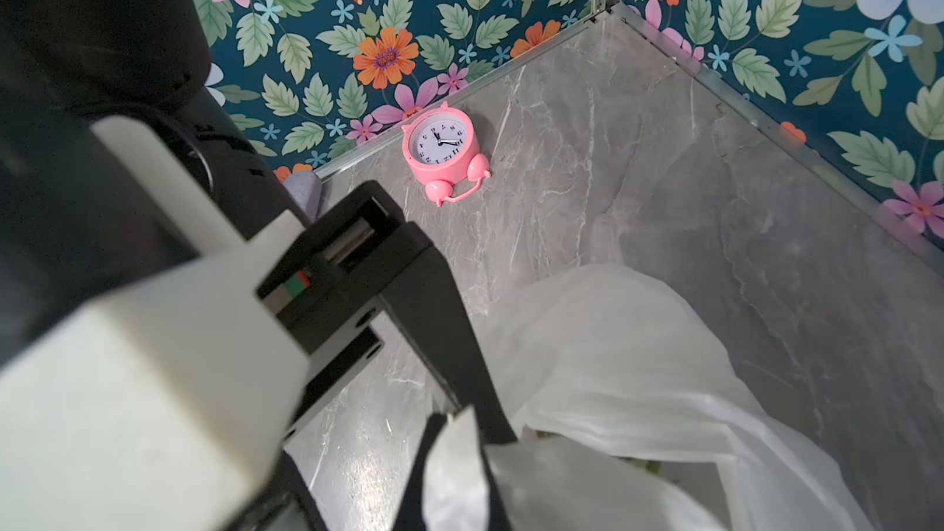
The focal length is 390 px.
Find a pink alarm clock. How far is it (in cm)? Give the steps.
Pixel: (442, 154)
Edges: (412, 171), (476, 139)
Size in the image = sqrt((476 - 412)^2 + (171 - 139)^2) = 72 px
True size: about 9.5 cm
Distance = focal length * true size / size in the image = 390 * 9.5 / 72 = 51.5 cm
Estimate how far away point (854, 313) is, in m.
0.36
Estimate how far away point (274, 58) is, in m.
0.54
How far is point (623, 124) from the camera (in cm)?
53.2
